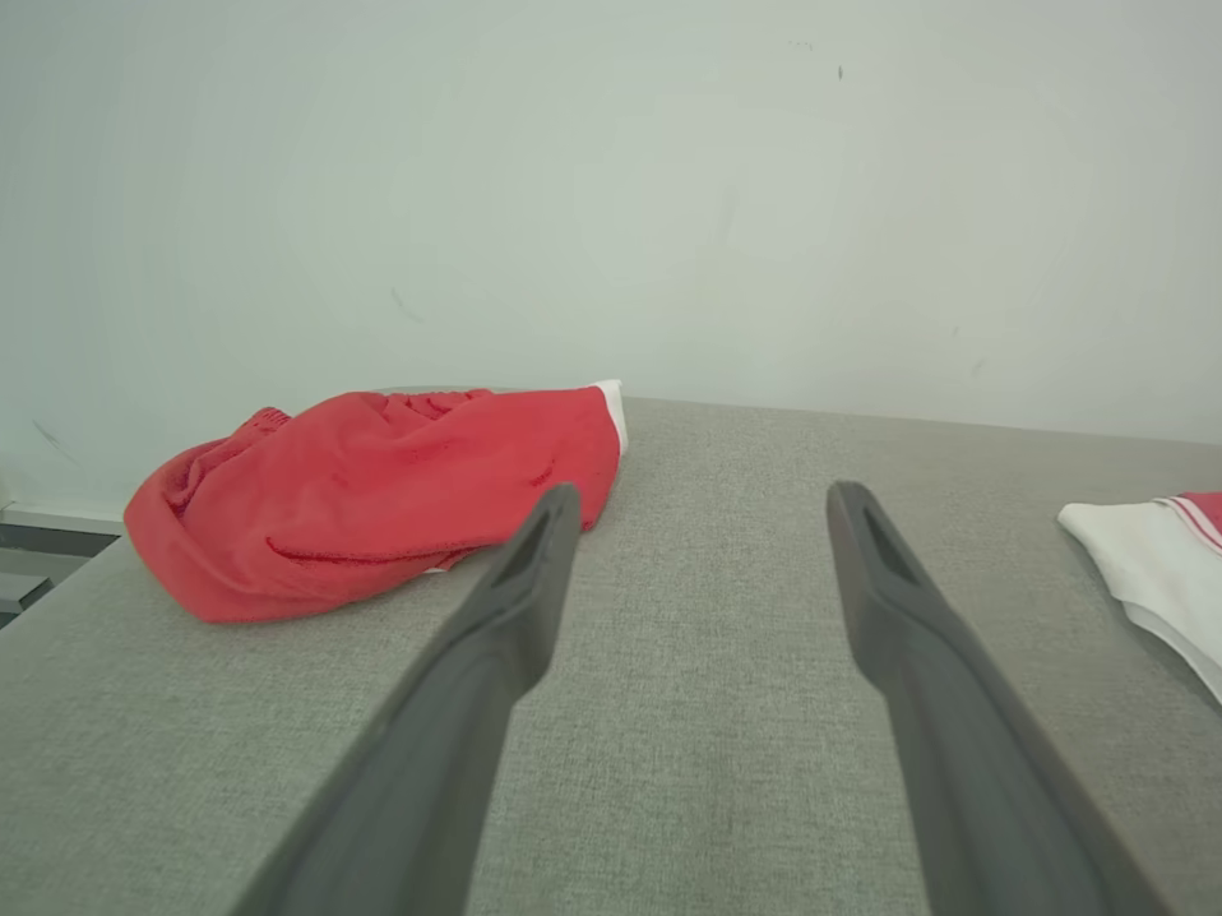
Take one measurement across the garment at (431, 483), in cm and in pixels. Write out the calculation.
Real size ≈ 22.5 cm
Opposite edges: (132, 540), (624, 448)
Size in pixels = √((624 - 132)² + (540 - 448)²) = 501 px
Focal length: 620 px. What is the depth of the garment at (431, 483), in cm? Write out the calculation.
Distance from the camera = focal length × real size / size in pixels = 620 × 22.5 / 501 = 27.8 cm
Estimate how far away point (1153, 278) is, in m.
0.584
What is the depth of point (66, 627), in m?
0.256
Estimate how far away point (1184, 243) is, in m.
0.568
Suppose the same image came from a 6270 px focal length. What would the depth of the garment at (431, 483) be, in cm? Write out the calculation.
Distance from the camera = focal length × real size / size in pixels = 6270 × 22.5 / 501 = 281.6 cm
